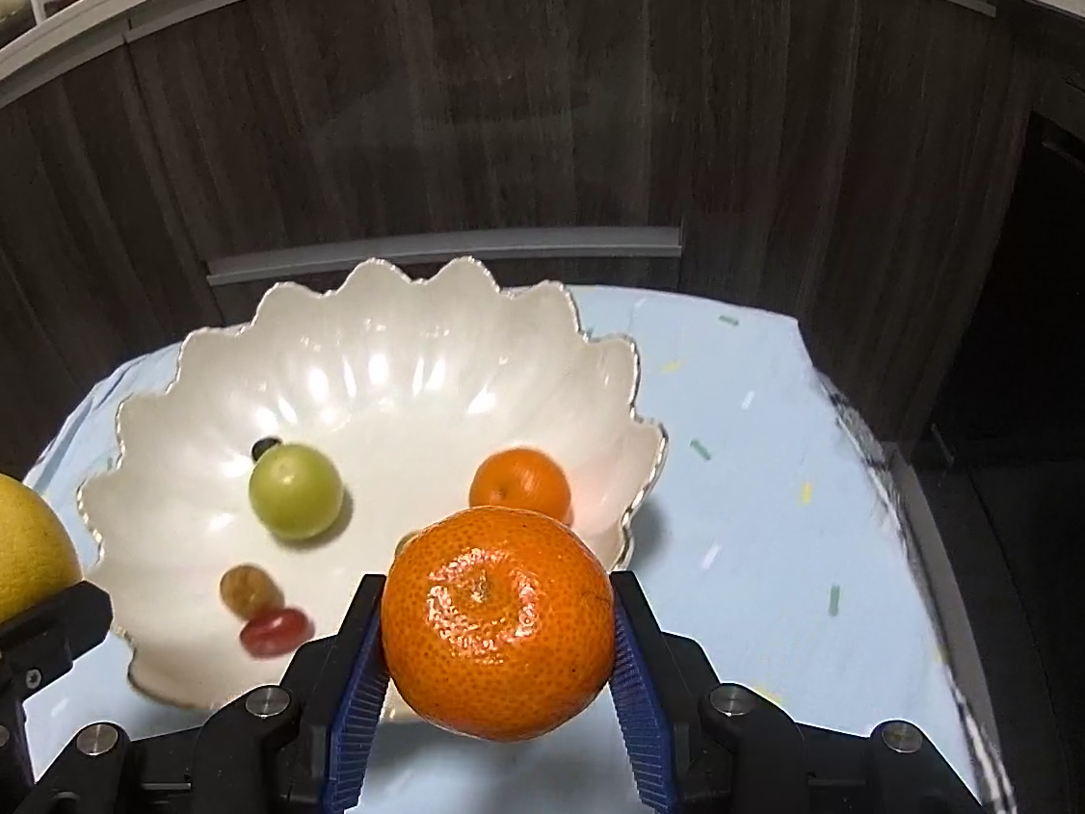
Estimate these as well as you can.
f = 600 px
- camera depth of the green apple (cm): 27.0
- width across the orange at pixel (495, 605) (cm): 4.0
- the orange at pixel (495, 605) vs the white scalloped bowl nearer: orange
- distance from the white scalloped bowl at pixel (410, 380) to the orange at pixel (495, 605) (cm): 27.3
